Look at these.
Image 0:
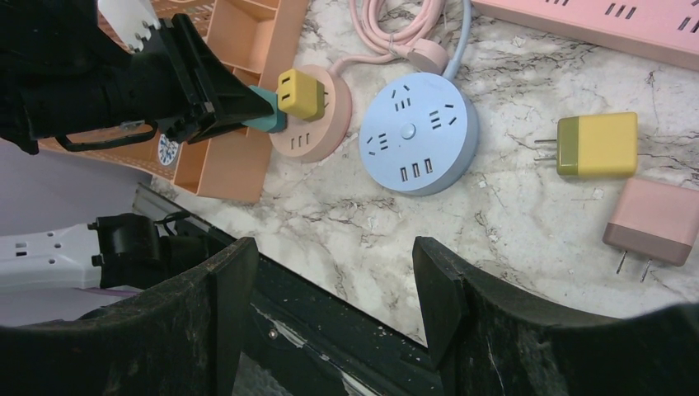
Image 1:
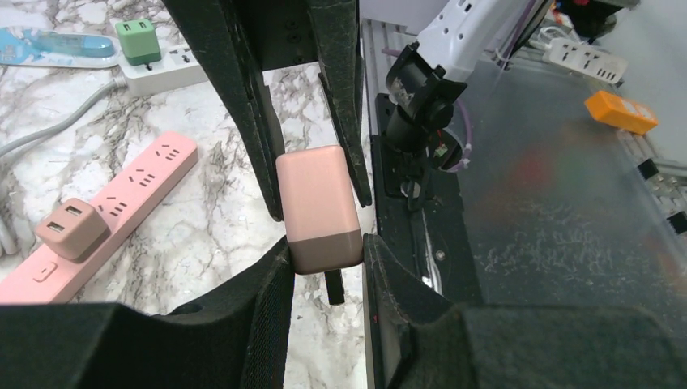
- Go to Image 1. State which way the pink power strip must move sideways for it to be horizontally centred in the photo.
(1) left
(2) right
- (2) right
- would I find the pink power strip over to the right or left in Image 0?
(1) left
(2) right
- (2) right
